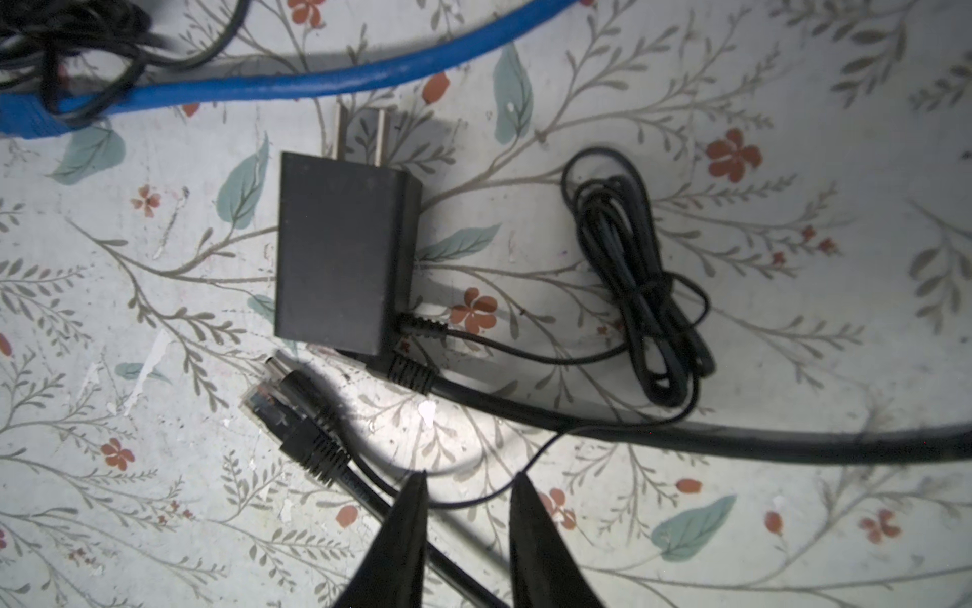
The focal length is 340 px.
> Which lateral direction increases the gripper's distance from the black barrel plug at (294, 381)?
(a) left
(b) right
b
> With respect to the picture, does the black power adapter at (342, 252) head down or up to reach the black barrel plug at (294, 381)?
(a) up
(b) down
b
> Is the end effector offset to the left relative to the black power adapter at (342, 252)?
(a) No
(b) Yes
a
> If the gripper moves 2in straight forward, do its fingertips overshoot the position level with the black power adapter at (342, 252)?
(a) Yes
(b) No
a
